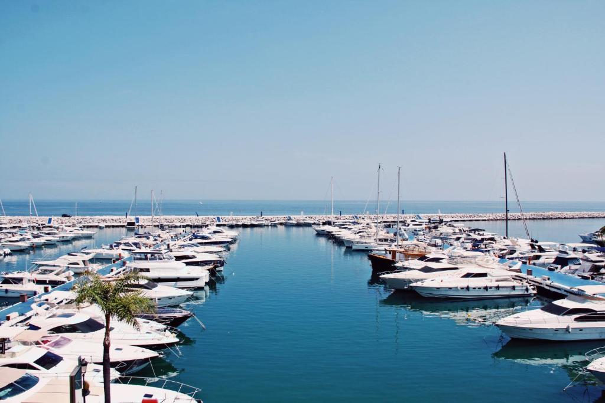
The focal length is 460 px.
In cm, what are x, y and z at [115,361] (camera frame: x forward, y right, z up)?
(1984, -805, -690)

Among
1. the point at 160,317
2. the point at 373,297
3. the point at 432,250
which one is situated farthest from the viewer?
the point at 432,250

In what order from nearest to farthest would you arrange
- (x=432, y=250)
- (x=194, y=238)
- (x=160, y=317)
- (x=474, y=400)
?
(x=474, y=400), (x=160, y=317), (x=432, y=250), (x=194, y=238)

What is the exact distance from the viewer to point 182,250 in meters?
54.5

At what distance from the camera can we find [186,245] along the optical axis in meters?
60.0

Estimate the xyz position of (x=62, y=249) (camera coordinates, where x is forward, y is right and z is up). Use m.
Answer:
(69.06, -35.92, -7.26)

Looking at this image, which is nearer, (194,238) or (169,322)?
(169,322)

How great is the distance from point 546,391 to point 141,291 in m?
17.5

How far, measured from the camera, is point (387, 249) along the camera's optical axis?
5494 cm

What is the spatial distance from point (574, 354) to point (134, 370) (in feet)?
72.9

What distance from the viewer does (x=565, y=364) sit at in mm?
23203

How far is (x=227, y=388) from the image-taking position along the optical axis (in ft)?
65.3

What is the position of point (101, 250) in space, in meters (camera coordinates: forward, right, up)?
(55.81, -24.37, -5.94)

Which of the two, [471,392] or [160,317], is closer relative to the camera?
[471,392]

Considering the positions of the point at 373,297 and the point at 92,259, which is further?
the point at 92,259

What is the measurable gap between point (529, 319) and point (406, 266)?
18.8m

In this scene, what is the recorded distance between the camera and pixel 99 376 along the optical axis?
1719 cm

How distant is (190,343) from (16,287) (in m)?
19.1

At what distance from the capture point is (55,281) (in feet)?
123

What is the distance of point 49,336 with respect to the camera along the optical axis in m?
21.0

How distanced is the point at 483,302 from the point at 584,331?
10.3 m

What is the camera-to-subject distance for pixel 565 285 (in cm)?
3731

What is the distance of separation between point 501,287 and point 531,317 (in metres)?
11.1
